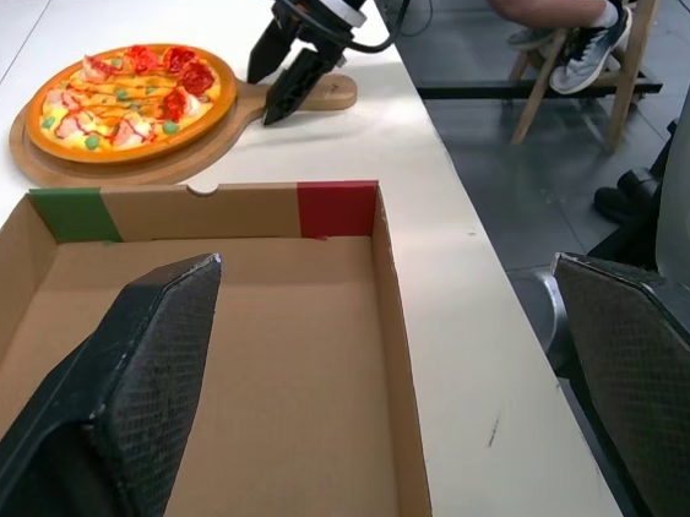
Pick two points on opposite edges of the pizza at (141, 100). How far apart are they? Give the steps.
Real span ≈ 16.5 cm
Edge pixels: (26, 127), (234, 79)
Span in the image = sqrt((234 - 26)^2 + (127 - 79)^2) = 213 px
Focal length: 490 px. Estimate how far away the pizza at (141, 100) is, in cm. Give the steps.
Distance from the camera = focal length * real span / span in the image = 490 * 16.5 / 213 = 38.0 cm
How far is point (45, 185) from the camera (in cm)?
35.0
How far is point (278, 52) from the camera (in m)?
0.412
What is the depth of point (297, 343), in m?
0.270
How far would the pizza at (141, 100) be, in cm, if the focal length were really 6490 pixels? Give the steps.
Distance from the camera = focal length * real span / span in the image = 6490 * 16.5 / 213 = 502.7 cm
